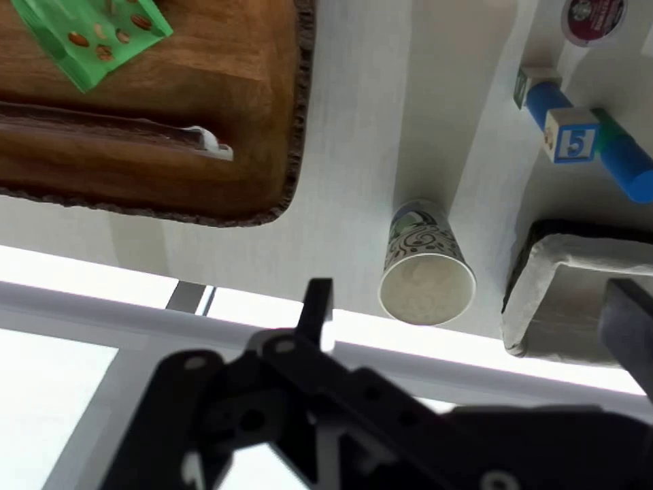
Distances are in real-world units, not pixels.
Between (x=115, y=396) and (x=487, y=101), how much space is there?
519mm

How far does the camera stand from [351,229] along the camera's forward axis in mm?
546

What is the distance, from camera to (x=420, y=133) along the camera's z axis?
473 mm

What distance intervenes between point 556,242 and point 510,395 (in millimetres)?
293

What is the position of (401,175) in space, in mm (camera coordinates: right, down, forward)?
(77, -71, 501)

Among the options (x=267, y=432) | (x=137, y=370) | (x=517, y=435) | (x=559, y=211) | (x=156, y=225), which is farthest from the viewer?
(x=137, y=370)

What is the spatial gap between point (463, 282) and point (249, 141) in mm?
237

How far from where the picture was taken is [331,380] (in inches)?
3.77

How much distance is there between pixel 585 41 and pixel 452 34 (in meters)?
0.11

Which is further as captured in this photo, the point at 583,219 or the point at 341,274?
the point at 341,274

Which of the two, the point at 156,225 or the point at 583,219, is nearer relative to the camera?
the point at 583,219

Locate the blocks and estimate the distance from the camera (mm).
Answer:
[575, 142], 339 mm

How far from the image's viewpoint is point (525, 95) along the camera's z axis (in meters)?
0.41

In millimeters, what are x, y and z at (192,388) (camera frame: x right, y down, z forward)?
(-26, 29, 102)

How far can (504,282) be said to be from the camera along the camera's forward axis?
22.51 inches

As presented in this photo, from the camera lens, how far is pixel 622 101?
435 mm

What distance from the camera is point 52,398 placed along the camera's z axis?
601 millimetres

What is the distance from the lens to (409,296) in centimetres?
45.8
